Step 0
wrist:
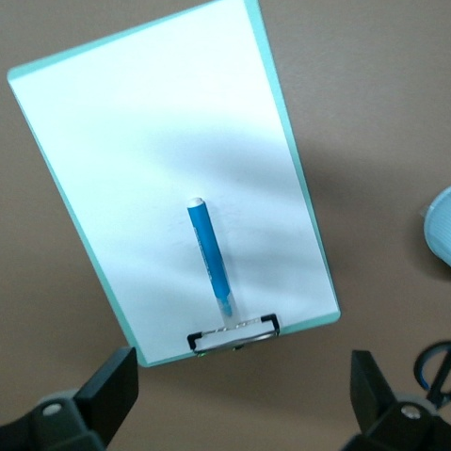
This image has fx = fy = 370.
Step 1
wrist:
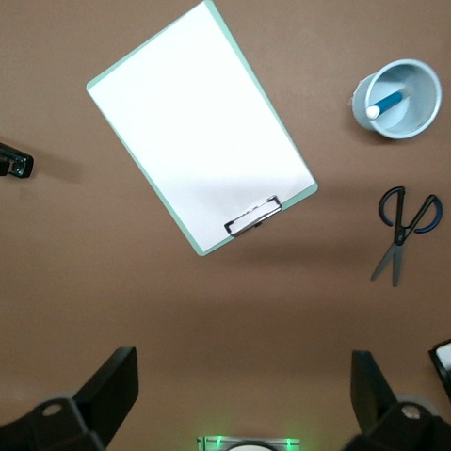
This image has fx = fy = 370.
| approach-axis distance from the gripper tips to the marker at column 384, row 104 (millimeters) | 305 |
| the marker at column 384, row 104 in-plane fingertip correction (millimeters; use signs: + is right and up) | 153, 177 |
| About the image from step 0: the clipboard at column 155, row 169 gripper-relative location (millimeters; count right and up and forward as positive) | -93, 91, 180 |
